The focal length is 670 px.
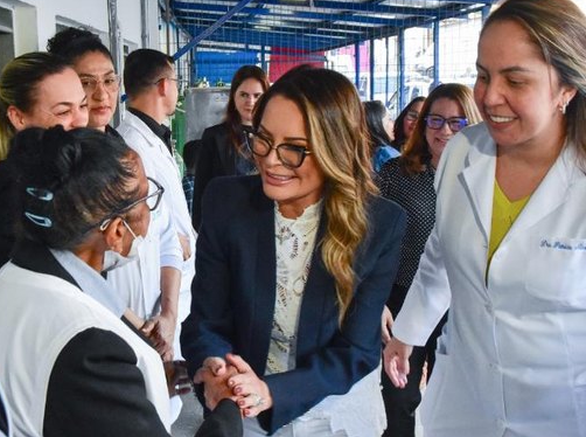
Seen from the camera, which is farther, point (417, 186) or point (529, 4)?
point (417, 186)

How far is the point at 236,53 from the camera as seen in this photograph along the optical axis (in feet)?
38.7

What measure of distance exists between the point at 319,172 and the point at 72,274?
67cm

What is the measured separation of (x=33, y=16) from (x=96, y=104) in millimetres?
496

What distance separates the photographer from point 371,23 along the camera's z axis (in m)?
10.3

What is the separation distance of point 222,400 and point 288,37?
1110cm

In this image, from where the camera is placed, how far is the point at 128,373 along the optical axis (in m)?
1.10

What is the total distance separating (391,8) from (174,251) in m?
6.68

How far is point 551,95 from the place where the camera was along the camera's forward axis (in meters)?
1.50

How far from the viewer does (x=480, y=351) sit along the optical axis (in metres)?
1.63

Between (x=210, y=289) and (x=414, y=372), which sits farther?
(x=414, y=372)

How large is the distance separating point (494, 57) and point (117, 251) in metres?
0.95

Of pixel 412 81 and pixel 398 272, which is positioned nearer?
pixel 398 272

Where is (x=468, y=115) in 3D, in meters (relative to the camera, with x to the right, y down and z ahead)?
(0.74, -0.43, 2.86)

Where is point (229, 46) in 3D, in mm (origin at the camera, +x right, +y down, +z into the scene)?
(-1215, -3281, 12883)

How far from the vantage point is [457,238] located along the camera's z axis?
1.68 meters

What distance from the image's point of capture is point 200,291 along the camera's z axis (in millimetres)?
1754

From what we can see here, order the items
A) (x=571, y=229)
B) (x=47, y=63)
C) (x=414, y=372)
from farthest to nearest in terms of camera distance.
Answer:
1. (x=414, y=372)
2. (x=47, y=63)
3. (x=571, y=229)

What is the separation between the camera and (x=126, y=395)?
108cm

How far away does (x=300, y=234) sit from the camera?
1730 mm

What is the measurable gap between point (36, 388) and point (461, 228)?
3.47 ft

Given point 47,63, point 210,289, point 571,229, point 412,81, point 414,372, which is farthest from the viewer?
point 412,81

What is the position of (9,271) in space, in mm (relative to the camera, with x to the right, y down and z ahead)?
(-526, 99, 1237)
